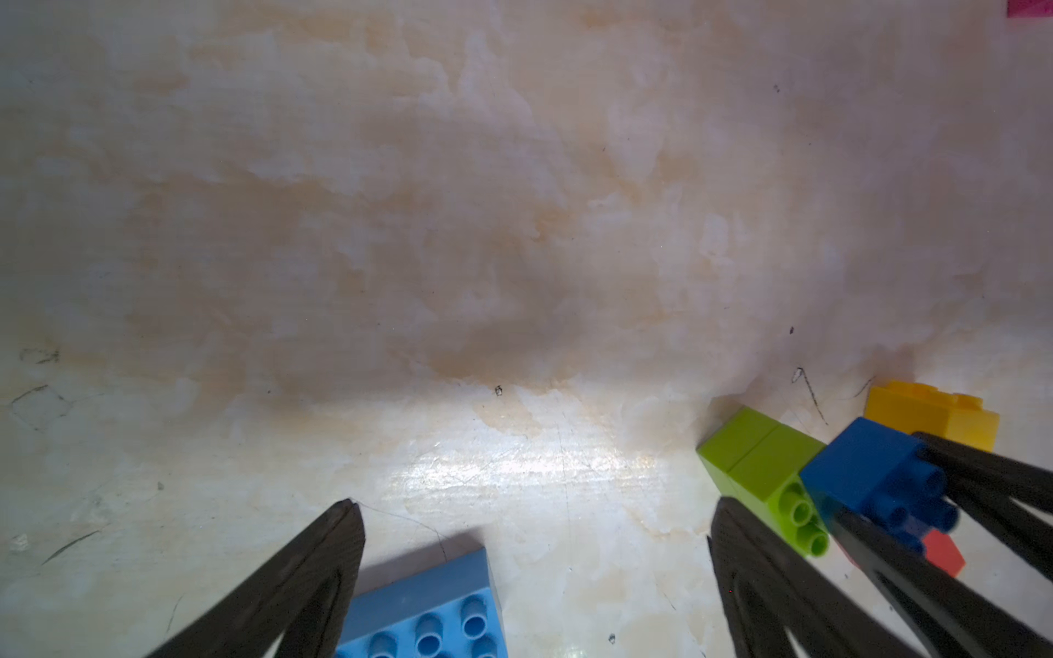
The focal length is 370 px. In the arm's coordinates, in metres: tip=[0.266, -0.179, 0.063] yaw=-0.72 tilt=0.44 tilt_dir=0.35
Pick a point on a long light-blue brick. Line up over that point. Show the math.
Long light-blue brick: pixel (434, 610)
Where the gripper would land: (501, 438)
Offset right in the image: about -0.027 m
Offset up in the image: about -0.050 m
Image right, in the arm's axes = (cos(yaw), sin(yaw)) = (cos(-0.72), sin(-0.72)) = (0.752, -0.659)
Image up, in the arm's axes = (-sin(yaw), cos(yaw)) = (0.659, 0.752)
Move = offset right * image right + offset up * image up = -0.027 * (0.752, -0.659) + (-0.050) * (0.659, 0.752) = (-0.053, -0.020) m
New position = tip + move = (0.266, -0.179) + (-0.053, -0.020) = (0.213, -0.199) m
Length of the move = sqrt((-0.053)^2 + (-0.020)^2) = 0.057 m
Already lined up (within 0.02 m)? 0.057 >= 0.02, so no
